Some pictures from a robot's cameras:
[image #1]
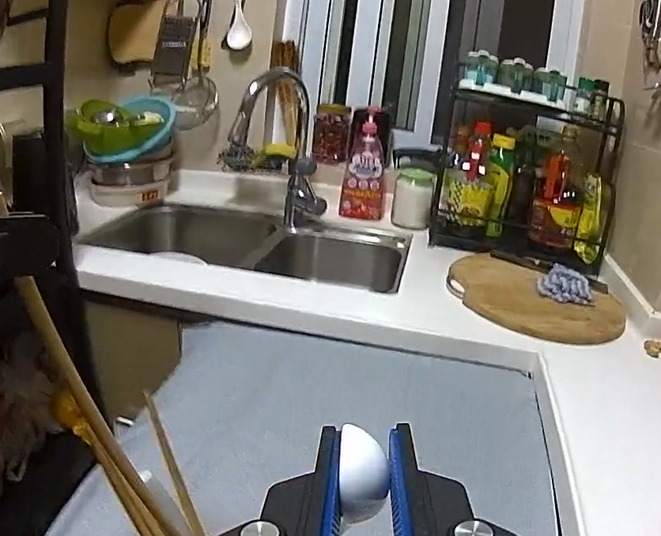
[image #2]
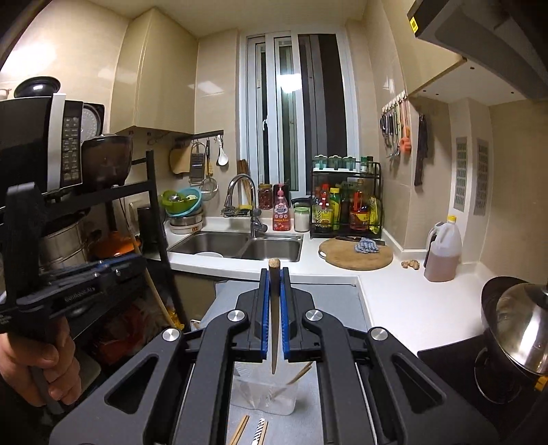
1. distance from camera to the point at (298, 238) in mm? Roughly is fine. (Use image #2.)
1176mm
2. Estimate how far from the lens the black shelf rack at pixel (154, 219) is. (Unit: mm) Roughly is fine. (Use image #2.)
783mm
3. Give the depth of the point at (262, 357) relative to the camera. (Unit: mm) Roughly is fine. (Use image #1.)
686mm
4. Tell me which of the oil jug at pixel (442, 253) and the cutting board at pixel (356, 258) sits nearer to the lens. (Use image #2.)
The oil jug
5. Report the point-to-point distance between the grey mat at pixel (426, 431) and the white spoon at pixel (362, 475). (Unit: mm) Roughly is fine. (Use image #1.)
482mm
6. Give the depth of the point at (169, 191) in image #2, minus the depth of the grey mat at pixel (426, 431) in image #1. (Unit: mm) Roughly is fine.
698mm
